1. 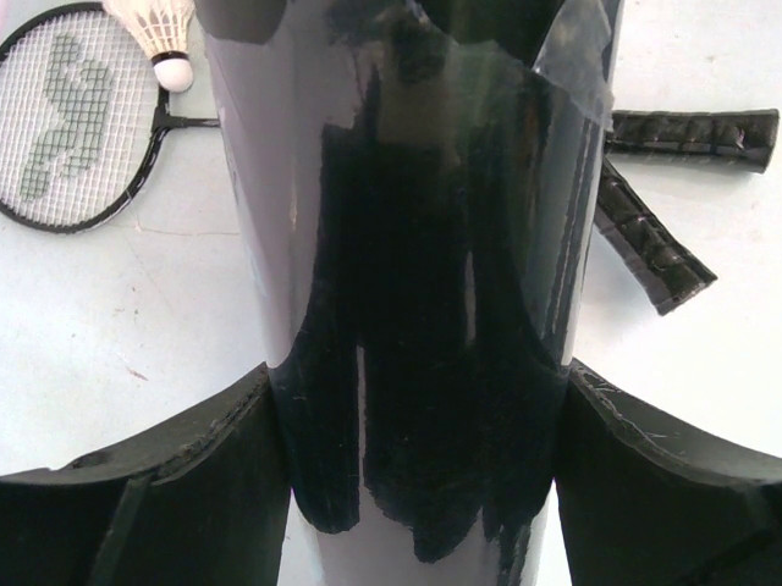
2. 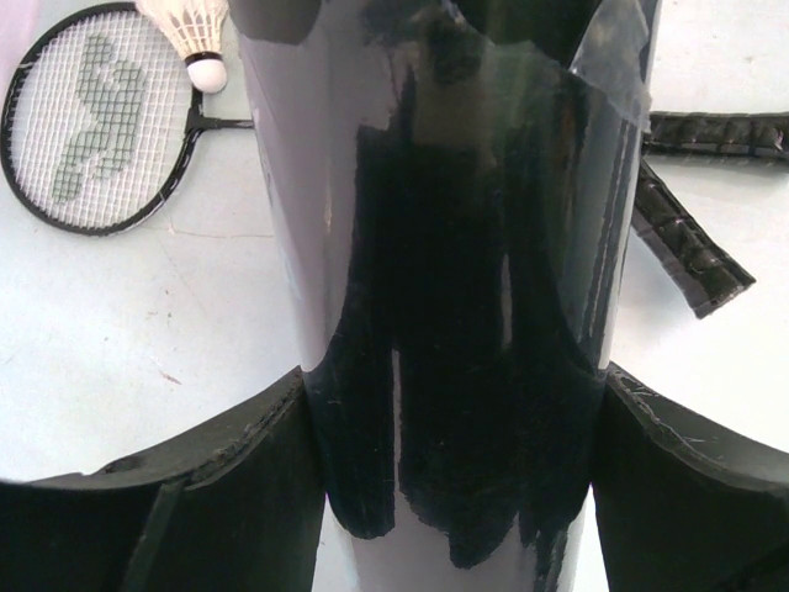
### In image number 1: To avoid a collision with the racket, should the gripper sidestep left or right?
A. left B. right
A

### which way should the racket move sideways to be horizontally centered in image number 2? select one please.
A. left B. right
A

